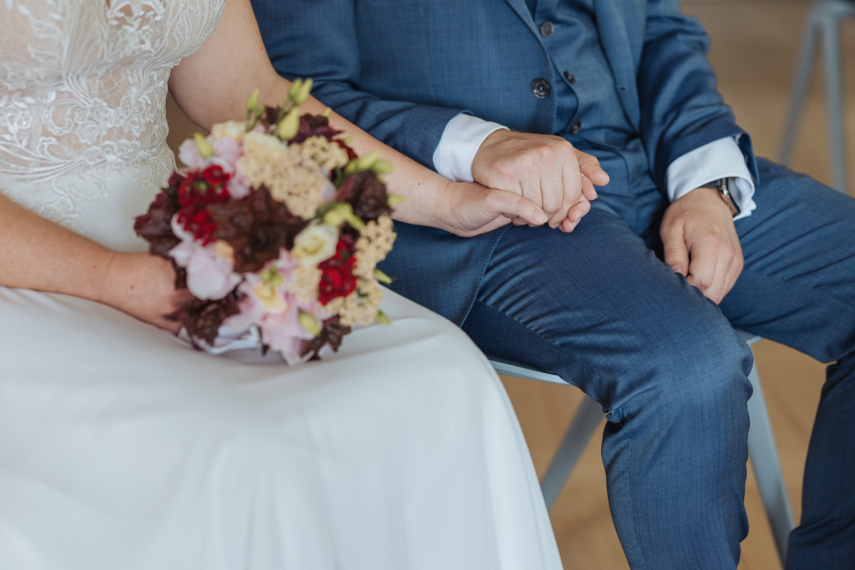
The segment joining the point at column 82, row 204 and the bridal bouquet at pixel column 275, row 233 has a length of 0.313 m.
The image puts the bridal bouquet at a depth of 0.933 m.
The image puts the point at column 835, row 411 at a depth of 1.372 m.
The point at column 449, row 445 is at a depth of 1.047 m.
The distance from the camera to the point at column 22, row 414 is 0.999 m.
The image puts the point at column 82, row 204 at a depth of 1.150 m.
